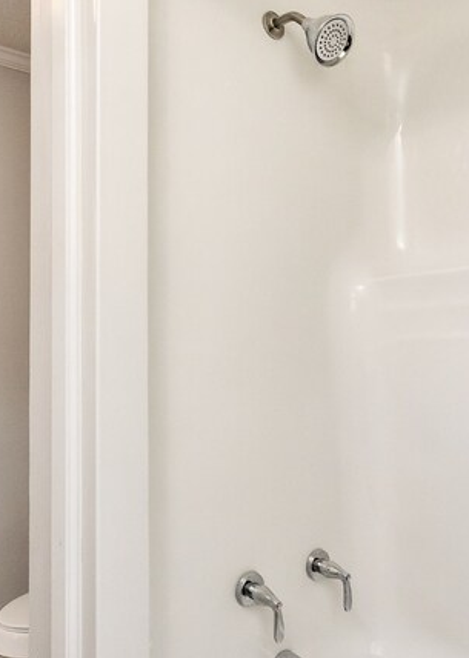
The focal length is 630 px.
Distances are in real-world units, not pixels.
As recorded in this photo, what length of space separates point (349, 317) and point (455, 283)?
0.30 metres

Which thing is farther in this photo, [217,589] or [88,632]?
[217,589]

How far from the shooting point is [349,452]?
1665 millimetres

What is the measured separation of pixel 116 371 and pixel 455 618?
3.47ft

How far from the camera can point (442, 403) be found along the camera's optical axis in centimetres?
156

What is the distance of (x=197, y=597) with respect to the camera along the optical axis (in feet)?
4.23

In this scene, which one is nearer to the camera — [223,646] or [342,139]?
[223,646]

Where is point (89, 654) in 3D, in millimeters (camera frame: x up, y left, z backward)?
(-572, 255, -1047)

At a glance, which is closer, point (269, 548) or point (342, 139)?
point (269, 548)

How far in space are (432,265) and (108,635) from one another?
1201 mm

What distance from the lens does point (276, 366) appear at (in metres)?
1.53

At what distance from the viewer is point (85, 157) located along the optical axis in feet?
3.83

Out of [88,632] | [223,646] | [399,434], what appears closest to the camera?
[88,632]

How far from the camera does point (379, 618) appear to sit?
160 cm

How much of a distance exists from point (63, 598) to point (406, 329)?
1.07 meters

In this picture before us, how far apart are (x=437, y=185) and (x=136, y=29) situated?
0.88 meters

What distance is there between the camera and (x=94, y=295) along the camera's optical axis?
1118 millimetres

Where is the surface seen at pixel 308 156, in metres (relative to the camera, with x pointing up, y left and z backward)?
(0.42, -0.19, -1.66)

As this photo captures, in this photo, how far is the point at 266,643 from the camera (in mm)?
1384

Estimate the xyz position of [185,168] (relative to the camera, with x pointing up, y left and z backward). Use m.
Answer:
(0.32, 0.09, -1.41)

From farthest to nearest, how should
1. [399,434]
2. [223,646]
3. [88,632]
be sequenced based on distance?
[399,434] > [223,646] > [88,632]

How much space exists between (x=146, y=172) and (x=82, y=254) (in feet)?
0.62

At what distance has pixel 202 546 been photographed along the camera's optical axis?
1321 mm
